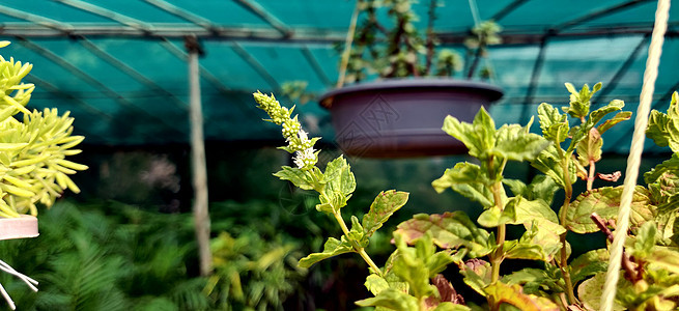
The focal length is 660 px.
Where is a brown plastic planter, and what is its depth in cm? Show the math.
Pixel: (403, 114)
Endpoints: (333, 124), (501, 95)
Apparent size = √((501 − 333)² + (124 − 95)²) = 170 px
True size ≈ 24.7 cm
Distance = focal length × true size ÷ apparent size = 660 × 24.7 ÷ 170 = 95.9 cm
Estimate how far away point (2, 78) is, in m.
0.480
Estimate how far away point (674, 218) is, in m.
0.451
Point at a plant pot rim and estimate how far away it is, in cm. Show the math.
Pixel: (414, 84)
Endpoints: (320, 96), (501, 88)
Apparent size = √((501 − 320)² + (96 − 88)²) = 181 px
True size ≈ 25.8 cm
Distance = focal length × true size ÷ apparent size = 660 × 25.8 ÷ 181 = 94.1 cm
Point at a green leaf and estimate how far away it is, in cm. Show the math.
Pixel: (447, 231)
Endpoints: (400, 223), (487, 239)
Apparent size = √((487 − 400)² + (239 − 223)²) = 88 px
True size ≈ 5.8 cm
Distance = focal length × true size ÷ apparent size = 660 × 5.8 ÷ 88 = 43.5 cm
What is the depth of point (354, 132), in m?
0.944
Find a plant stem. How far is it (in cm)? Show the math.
Pixel: (563, 235)
Endpoints: (565, 154), (570, 303)
Apparent size = √((570 − 565)² + (303 − 154)²) = 149 px
True size ≈ 10.2 cm
Distance = focal length × true size ÷ apparent size = 660 × 10.2 ÷ 149 = 45.2 cm
